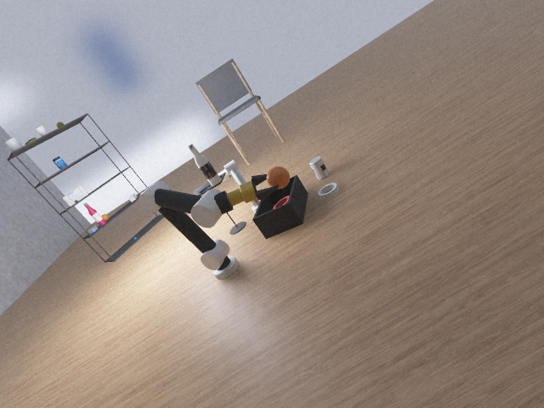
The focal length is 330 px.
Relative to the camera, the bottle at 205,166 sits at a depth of 166 cm.
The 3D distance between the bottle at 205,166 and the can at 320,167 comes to 60 cm.
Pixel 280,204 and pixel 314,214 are 20 cm apart.
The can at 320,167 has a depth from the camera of 176 cm.
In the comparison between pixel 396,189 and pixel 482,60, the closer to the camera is pixel 396,189.
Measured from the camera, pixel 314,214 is 151 cm away.
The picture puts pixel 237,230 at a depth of 184 cm.
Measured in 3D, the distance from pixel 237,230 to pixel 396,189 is 89 cm.
